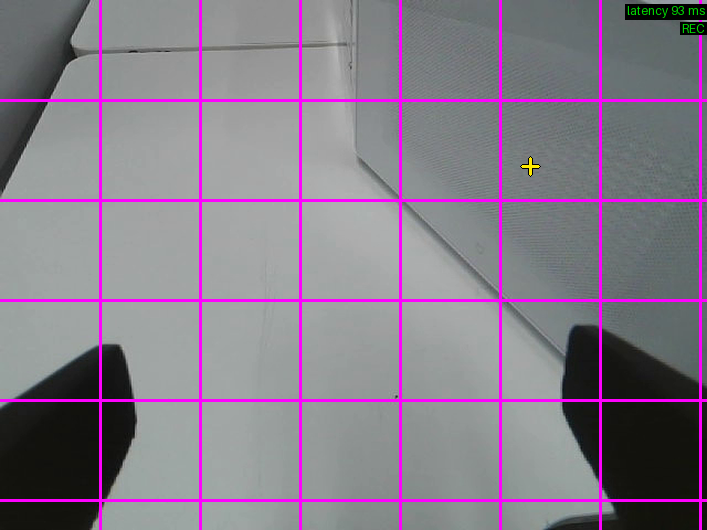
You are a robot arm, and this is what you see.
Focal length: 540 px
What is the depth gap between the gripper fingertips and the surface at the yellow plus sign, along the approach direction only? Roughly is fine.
about 240 millimetres
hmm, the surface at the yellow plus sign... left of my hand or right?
right
